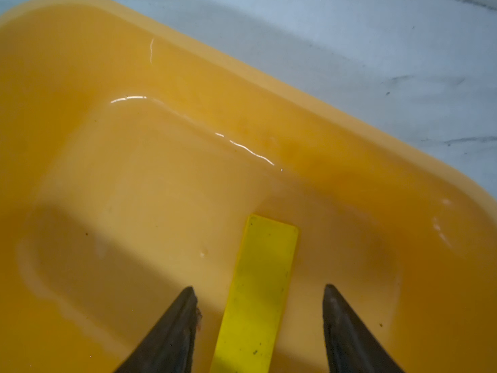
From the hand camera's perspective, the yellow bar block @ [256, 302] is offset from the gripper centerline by 1 inch down.
